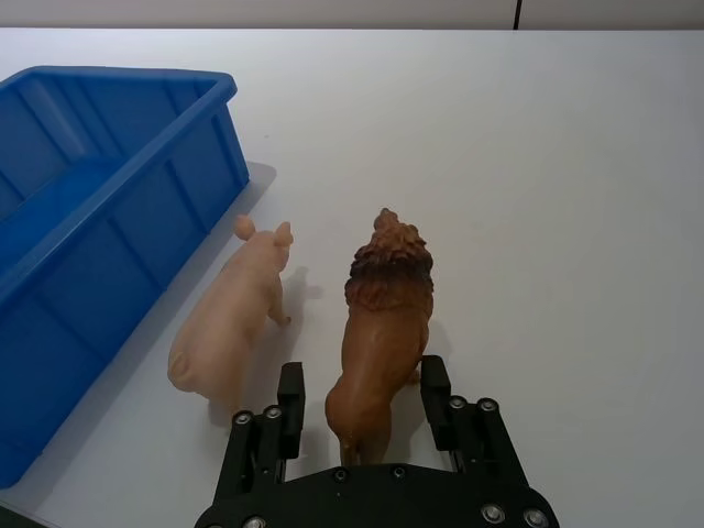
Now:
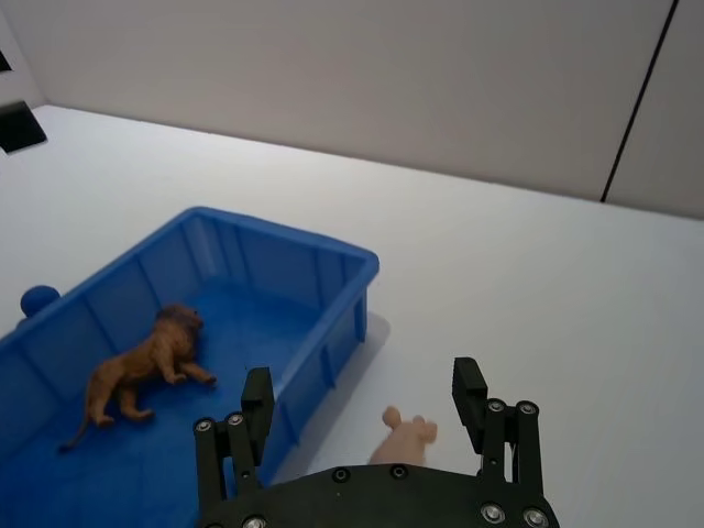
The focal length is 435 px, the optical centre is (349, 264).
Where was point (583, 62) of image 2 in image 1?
out of view
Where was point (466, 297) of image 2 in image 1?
[361, 133]
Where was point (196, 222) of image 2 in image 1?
[37, 87]
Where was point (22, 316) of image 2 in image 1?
out of view
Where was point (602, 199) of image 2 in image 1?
[513, 28]
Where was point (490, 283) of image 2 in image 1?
[387, 117]
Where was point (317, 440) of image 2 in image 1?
[188, 284]
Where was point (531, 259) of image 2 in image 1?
[434, 89]
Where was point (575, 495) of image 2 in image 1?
[465, 287]
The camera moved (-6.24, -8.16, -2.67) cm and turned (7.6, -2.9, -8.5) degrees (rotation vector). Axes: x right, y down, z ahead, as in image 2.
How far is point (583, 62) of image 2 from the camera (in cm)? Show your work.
Same point in image 1: out of view, so can't triangulate
Depth ~ 40.7 cm
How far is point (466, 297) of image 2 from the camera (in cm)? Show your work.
Same point in image 1: (361, 133)
Lens distortion: small
With the camera's turn undone = (361, 133) rotated by (-7.6, 2.9, 8.5) degrees = (397, 198)
Parallax in y = 198 - 297 = -99 px
Pixels from centre = 198 - 264 = -66 px
Depth = (focal length * move down - pixels from centre * move ahead) / parallax = (435 * (-8.16) - (-66) * (-2.67)) / (-99) = (-3549.6 - 176.22) / (-99) = -3725.82 / (-99) = 37.6 cm
